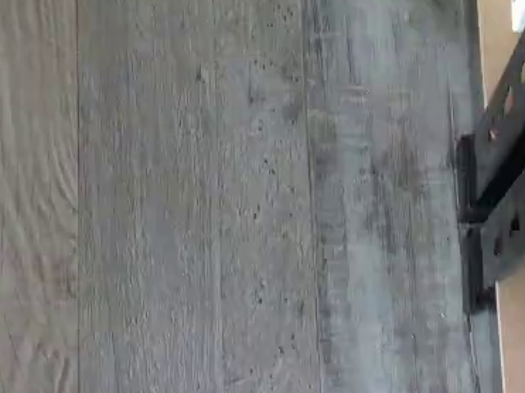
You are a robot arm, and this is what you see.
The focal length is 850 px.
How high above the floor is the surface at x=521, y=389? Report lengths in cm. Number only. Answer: 7.0
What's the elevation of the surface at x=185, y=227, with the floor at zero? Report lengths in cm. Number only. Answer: 0.0
